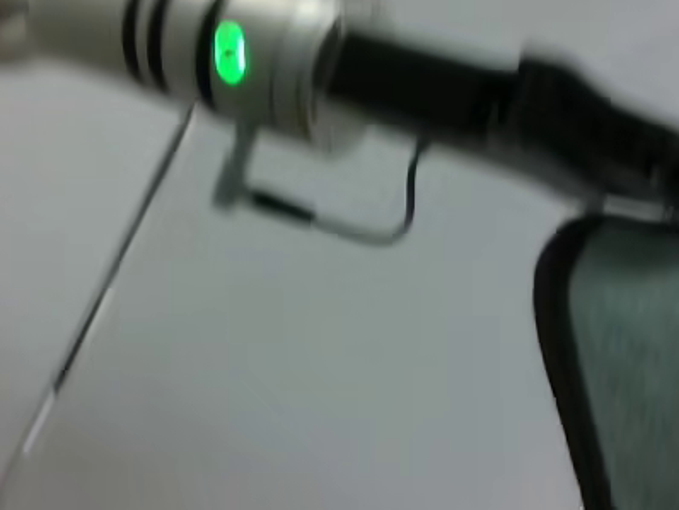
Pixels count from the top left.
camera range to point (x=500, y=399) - 791 mm
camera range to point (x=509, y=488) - 782 mm
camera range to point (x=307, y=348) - 738 mm
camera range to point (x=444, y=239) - 795 mm
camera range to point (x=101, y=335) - 688 mm
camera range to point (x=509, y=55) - 841 mm
